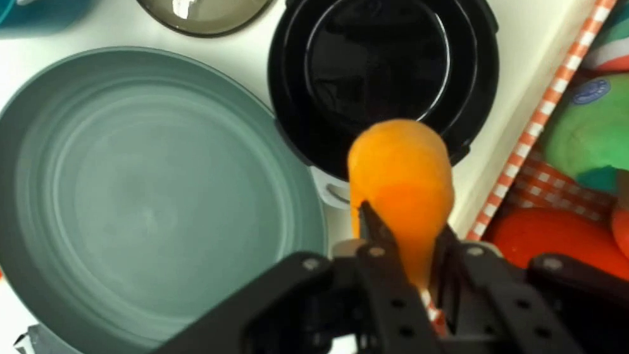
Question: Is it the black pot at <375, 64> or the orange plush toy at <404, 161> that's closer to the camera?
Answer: the orange plush toy

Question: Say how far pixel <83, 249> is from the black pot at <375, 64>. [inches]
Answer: 10.7 inches

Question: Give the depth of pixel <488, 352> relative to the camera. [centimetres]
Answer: 9.3 centimetres

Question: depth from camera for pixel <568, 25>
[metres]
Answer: 0.251 metres

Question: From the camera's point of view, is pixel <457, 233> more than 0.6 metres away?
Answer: no

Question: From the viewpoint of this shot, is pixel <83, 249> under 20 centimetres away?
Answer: no

